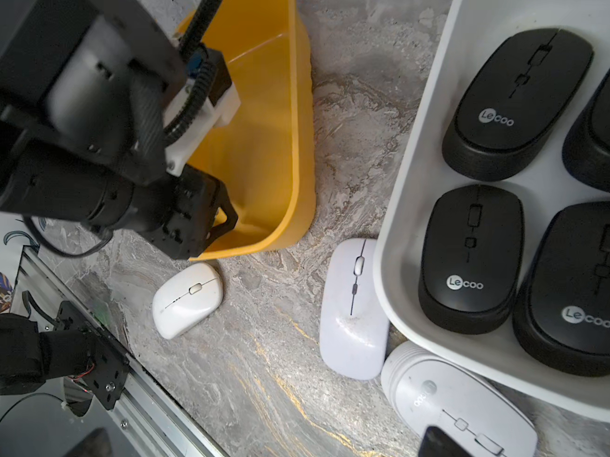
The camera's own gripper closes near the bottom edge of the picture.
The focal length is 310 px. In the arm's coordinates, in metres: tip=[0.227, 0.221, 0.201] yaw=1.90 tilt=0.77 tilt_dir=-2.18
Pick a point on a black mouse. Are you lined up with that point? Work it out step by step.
Black mouse: pixel (474, 242)
Where the gripper would land if it went straight down: (383, 365)
Offset right in the image ≈ 0.065 m
Offset up in the image ≈ 0.082 m
Image right, in the arm's axes = (cos(yaw), sin(yaw)) = (cos(1.90), sin(1.90)) = (-0.323, 0.946)
Image up, in the arm's axes = (-sin(yaw), cos(yaw)) = (-0.946, -0.323)
Move = offset right · image right + offset up · image up = 0.065 · (-0.323, 0.946) + 0.082 · (-0.946, -0.323) = (-0.099, 0.035) m
New position = tip + move = (0.227, 0.221) + (-0.099, 0.035) = (0.128, 0.256) m
Distance to move = √((-0.099)² + 0.035²) = 0.105 m
Lined up (within 0.02 m)? 0.105 ≥ 0.02, so no
